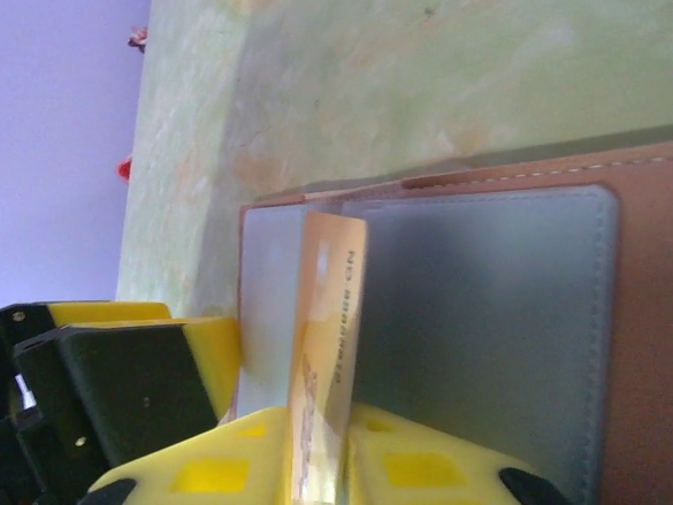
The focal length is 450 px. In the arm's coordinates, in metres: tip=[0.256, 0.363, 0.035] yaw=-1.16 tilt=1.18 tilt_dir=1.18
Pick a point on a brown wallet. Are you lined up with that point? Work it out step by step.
Brown wallet: pixel (635, 494)
Where the gripper would land if it went straight down: (316, 425)
Gap right in the image ≈ 0.047 m
Gap up in the image ≈ -0.009 m
Image right, in the arm's axes = (cos(yaw), sin(yaw)) = (cos(-1.16), sin(-1.16)) = (0.399, -0.917)
Image up, in the arm's axes = (-sin(yaw), cos(yaw)) = (0.917, 0.399)
Move = gap right * image right + gap up * image up = 0.047 * (0.399, -0.917) + (-0.009) * (0.917, 0.399) = (0.011, -0.047) m
New position = tip + move = (0.256, 0.363) + (0.011, -0.047) = (0.267, 0.316) m
Distance to move = sqrt(0.011^2 + (-0.047)^2) = 0.048 m
Lined up (within 0.02 m)? 0.048 >= 0.02, so no
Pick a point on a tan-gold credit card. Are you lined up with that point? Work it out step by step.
Tan-gold credit card: pixel (334, 238)
Where the gripper would land if it went straight down: (316, 425)
Gap right in the image ≈ 0.017 m
Gap up in the image ≈ 0.035 m
Image right, in the arm's axes = (cos(yaw), sin(yaw)) = (cos(-1.16), sin(-1.16)) = (0.399, -0.917)
Image up, in the arm's axes = (-sin(yaw), cos(yaw)) = (0.917, 0.399)
Move = gap right * image right + gap up * image up = 0.017 * (0.399, -0.917) + 0.035 * (0.917, 0.399) = (0.039, -0.002) m
New position = tip + move = (0.256, 0.363) + (0.039, -0.002) = (0.295, 0.361) m
Distance to move = sqrt(0.039^2 + (-0.002)^2) = 0.039 m
Lined up (within 0.02 m)? 0.039 >= 0.02, so no
